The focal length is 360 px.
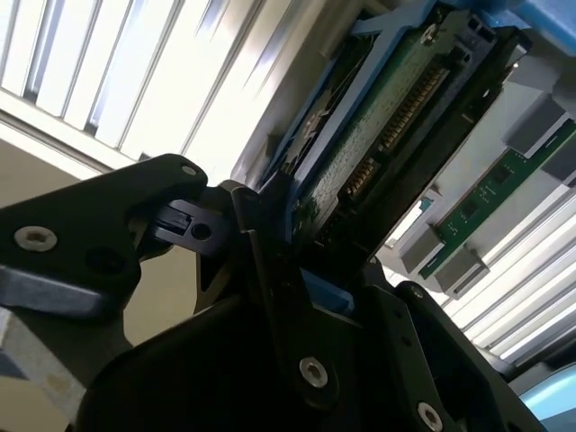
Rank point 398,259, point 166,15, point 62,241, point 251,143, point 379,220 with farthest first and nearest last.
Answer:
point 398,259 → point 251,143 → point 166,15 → point 379,220 → point 62,241

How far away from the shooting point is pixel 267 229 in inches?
4.38

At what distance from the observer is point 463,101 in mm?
99

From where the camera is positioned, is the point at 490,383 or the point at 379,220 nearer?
the point at 490,383

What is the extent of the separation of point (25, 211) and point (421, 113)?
0.101 metres

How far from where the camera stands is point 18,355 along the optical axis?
62 mm

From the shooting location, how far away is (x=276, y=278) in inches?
3.34

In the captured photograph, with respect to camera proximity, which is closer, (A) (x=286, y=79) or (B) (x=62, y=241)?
(B) (x=62, y=241)

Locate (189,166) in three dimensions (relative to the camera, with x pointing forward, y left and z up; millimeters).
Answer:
(115, 31, 16)

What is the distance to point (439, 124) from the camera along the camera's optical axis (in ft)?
0.334

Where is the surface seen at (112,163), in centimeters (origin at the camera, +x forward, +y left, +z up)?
(26.3, 12.9, 3.8)

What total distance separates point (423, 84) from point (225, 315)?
84 millimetres

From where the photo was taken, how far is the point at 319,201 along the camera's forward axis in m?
0.124

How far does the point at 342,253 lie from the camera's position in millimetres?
115

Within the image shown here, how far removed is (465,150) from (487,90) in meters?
0.157

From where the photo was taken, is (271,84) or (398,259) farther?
(398,259)

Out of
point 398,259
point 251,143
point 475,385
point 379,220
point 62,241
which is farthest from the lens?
point 398,259

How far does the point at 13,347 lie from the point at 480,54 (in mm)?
126

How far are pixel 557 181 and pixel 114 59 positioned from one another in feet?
1.027

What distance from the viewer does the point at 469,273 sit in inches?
10.46

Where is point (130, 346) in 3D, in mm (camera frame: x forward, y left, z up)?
(67, 29, -25)

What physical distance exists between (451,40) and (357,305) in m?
0.080

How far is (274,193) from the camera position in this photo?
0.479 ft
